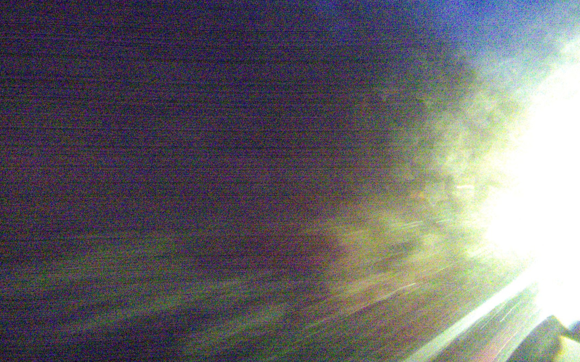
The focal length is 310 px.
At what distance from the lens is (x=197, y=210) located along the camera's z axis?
190 inches

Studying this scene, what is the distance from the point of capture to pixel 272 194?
20.1ft

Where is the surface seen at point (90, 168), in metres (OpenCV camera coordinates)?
(-2.94, -0.19, 4.59)

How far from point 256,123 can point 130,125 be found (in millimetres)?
3936

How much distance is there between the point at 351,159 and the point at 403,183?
200cm

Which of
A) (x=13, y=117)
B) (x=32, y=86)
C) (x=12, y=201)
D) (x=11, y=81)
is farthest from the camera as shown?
(x=32, y=86)

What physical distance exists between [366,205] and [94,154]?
4.85 m

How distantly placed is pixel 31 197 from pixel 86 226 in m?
0.86

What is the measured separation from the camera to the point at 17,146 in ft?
14.9

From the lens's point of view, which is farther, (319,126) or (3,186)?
(319,126)

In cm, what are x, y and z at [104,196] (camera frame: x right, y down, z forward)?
(-246, 20, 415)

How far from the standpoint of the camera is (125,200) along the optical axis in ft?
13.9

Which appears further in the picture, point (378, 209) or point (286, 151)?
point (286, 151)

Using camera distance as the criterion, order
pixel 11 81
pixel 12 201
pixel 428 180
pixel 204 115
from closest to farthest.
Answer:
pixel 12 201, pixel 11 81, pixel 204 115, pixel 428 180

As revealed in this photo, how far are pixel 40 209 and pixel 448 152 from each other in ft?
49.5

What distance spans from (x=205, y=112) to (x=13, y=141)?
4694 mm

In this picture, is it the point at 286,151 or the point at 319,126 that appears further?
the point at 319,126

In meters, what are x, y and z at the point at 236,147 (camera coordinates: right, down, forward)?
(-1.21, -0.72, 7.04)

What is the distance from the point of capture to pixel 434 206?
8254 mm

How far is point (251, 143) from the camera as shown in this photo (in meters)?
7.75

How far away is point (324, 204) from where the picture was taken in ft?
19.7

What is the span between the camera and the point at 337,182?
24.2ft

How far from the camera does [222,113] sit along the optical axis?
927 cm
